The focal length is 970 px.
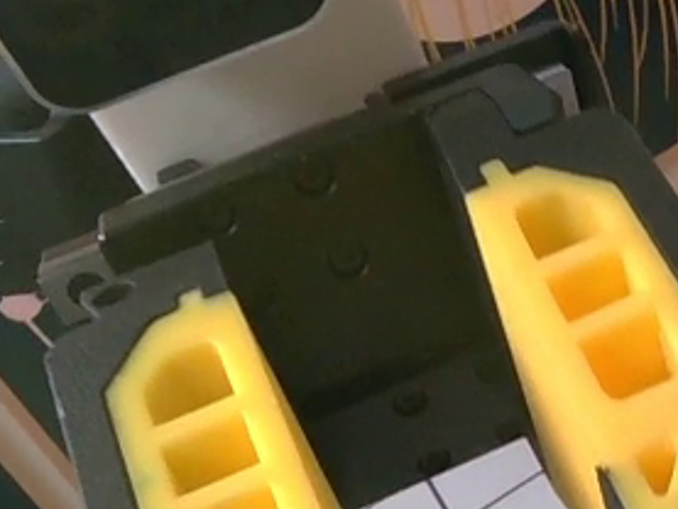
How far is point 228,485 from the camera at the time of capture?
0.115 metres

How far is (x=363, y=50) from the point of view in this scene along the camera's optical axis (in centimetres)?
16.5

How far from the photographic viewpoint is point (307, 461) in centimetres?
12.1

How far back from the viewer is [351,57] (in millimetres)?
165

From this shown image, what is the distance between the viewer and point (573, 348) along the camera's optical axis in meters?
0.116

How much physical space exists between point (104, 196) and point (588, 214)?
0.468ft

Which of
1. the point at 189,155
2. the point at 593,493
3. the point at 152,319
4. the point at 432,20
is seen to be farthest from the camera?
the point at 432,20

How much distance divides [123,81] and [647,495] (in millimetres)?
89

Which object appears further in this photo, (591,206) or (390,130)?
(390,130)

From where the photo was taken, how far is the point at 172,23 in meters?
0.138

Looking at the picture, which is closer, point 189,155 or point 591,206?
point 591,206

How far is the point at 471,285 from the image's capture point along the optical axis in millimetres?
164

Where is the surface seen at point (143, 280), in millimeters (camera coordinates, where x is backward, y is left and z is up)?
(-147, 28, -4)

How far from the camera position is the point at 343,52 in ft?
0.540

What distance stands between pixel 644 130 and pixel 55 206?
0.696 m

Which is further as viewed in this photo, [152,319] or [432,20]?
[432,20]

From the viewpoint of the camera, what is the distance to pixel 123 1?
134 millimetres

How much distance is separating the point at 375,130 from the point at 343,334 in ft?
0.113

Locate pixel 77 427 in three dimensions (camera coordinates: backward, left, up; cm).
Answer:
(-12.8, 3.3, -2.2)

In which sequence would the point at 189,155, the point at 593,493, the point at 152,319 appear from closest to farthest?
the point at 593,493
the point at 152,319
the point at 189,155

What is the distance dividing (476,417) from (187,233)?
6.0 cm

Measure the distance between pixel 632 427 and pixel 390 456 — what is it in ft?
0.237

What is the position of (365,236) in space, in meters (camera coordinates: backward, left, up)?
(-0.158, -0.005, 0.003)
